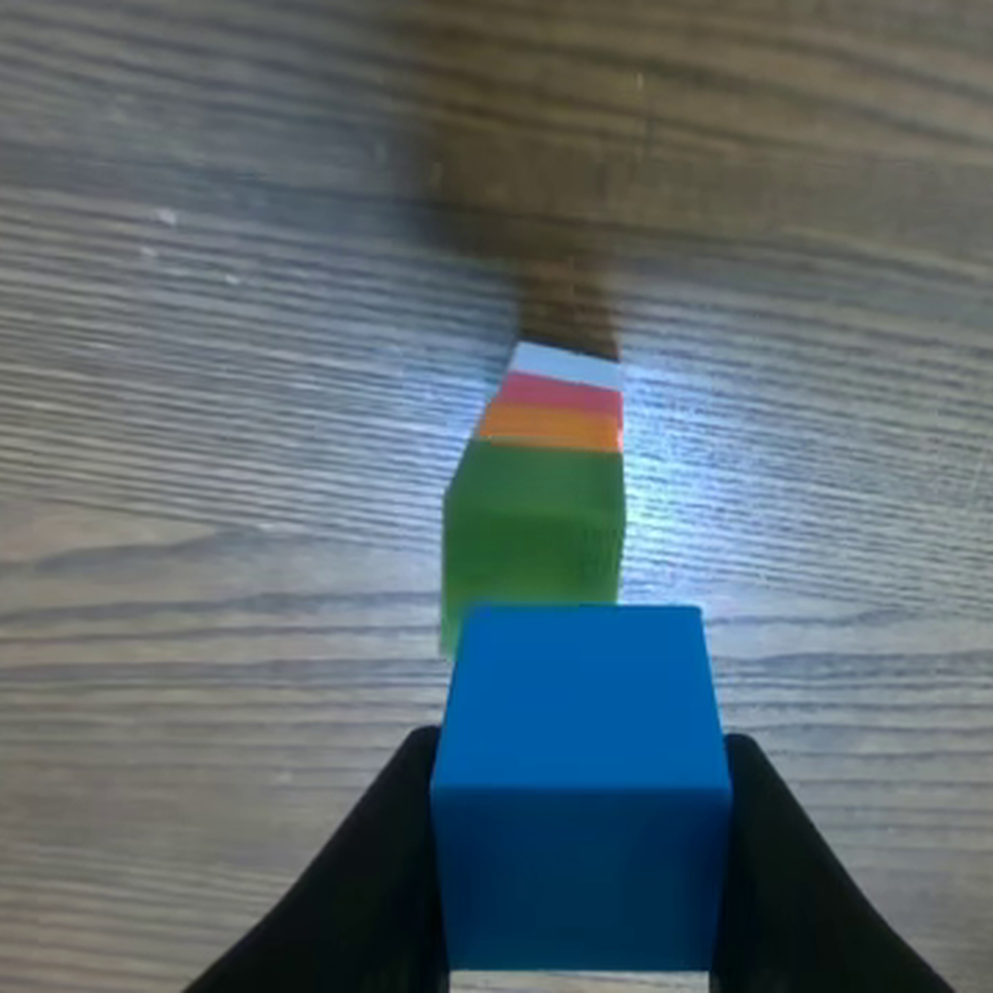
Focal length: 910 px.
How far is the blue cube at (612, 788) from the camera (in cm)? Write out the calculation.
Real size ≈ 2.7 cm
Endpoints: (431, 788), (729, 788)
Apparent size = 729 - 431 = 298 px
Distance = focal length × real size / apparent size = 910 × 2.7 / 298 = 8.2 cm
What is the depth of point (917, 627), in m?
0.248
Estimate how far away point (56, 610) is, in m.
0.254
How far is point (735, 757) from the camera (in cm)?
9.2
